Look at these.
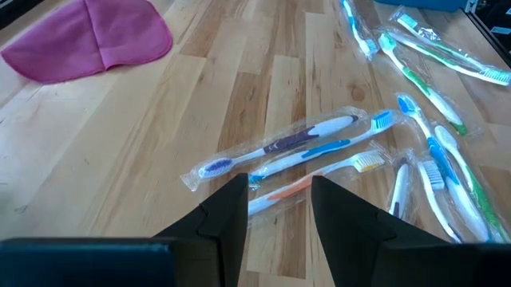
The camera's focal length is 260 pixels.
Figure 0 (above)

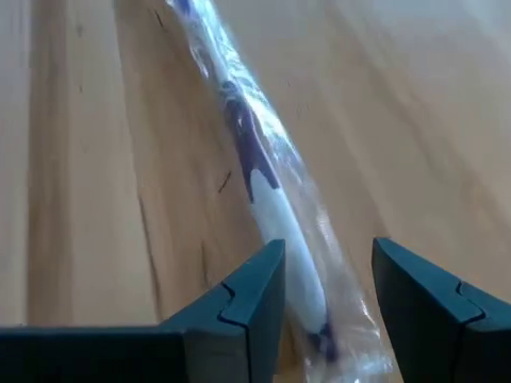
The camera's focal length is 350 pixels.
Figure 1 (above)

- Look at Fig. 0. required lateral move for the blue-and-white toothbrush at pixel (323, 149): Right
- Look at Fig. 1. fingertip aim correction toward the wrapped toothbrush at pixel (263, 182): Left by 1.0 in / up by 0.5 in
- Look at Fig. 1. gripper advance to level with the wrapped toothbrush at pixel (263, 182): 1.2 in
